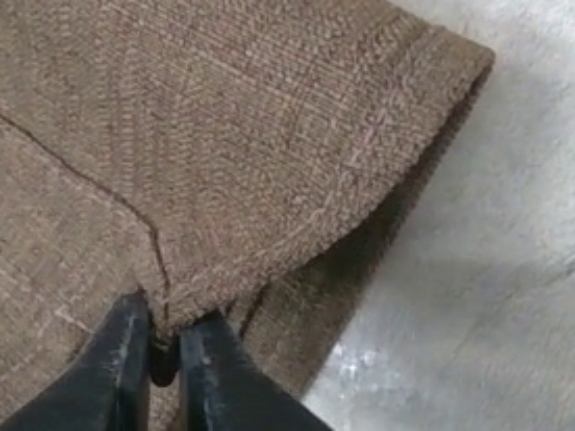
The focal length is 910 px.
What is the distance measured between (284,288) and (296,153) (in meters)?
0.030

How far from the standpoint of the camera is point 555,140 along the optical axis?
14.9 cm

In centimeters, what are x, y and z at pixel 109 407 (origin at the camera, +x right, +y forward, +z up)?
(-1.9, 9.3, -2.0)

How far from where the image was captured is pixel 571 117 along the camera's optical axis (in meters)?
0.147

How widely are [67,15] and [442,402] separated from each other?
3.73 inches

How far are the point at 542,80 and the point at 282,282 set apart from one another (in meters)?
0.054

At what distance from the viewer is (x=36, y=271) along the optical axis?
18.0 cm

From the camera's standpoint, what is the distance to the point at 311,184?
14.1 cm

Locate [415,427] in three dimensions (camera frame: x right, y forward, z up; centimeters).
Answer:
(2.2, 16.7, -3.8)

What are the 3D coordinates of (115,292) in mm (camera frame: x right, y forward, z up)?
(-34, 173, -15)

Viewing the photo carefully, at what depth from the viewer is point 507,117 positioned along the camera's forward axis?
151mm

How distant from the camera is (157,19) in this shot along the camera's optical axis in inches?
5.76

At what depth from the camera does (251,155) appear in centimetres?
14.6

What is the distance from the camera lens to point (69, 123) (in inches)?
6.58

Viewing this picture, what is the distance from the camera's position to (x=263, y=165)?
14.6 cm

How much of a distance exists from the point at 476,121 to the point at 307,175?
3.1cm
